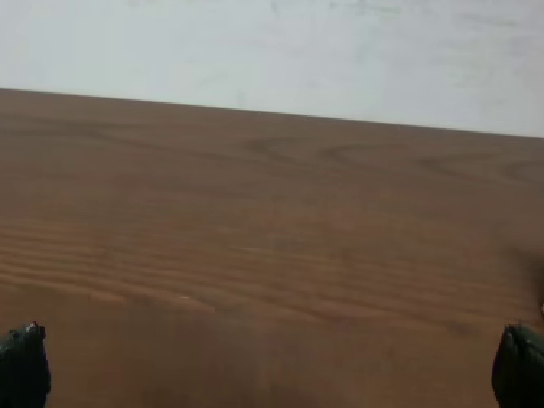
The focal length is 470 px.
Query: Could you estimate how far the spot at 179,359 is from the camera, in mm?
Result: about 294 mm
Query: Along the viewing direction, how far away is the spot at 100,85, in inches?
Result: about 24.3 in
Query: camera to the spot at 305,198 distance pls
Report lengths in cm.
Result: about 45.6 cm
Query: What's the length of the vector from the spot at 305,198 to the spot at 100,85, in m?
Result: about 0.344 m
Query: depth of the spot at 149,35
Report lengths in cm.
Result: about 57.5 cm
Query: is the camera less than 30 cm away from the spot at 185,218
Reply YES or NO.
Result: NO
